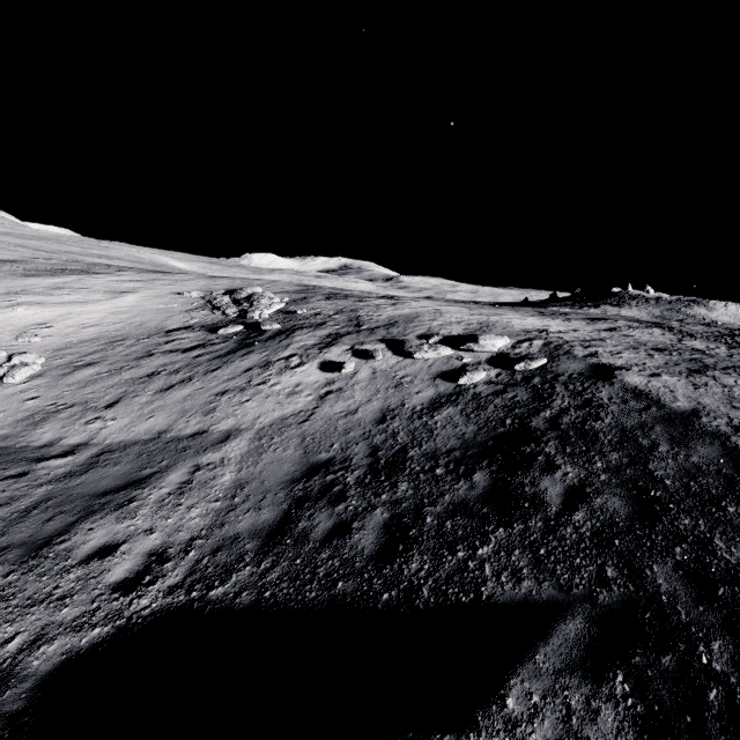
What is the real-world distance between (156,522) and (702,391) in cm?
1324

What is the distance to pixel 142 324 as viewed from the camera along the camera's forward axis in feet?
59.6

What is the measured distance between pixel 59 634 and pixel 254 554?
279cm

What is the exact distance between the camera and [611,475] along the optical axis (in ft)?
23.0

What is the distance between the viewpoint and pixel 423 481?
7.57m

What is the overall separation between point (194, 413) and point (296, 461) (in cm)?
444

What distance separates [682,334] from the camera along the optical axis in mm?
20906

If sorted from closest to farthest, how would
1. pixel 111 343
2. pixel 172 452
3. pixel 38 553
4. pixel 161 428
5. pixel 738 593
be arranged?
pixel 738 593, pixel 38 553, pixel 172 452, pixel 161 428, pixel 111 343

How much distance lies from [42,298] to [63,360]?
8785 millimetres

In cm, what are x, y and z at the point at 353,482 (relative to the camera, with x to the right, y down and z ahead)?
(-36, 239, 784)

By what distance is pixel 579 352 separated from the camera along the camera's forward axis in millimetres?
12859

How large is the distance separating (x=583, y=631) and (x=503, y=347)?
10.2 m

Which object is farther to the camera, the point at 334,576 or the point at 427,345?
the point at 427,345

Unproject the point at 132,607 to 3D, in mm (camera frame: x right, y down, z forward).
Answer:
(-3690, 3690, 5746)

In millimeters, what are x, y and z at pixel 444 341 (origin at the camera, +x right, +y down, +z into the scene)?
(2839, -1078, 14086)

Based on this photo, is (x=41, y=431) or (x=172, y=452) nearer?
(x=172, y=452)

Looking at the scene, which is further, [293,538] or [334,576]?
[293,538]

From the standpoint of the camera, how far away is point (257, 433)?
33.3ft

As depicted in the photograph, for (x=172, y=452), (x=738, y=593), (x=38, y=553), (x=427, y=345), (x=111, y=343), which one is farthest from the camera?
(x=111, y=343)

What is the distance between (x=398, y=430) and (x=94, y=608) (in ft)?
21.5

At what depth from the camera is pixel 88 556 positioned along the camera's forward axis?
6.54m

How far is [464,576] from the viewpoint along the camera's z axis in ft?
18.2

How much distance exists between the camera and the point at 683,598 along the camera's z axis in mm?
4781
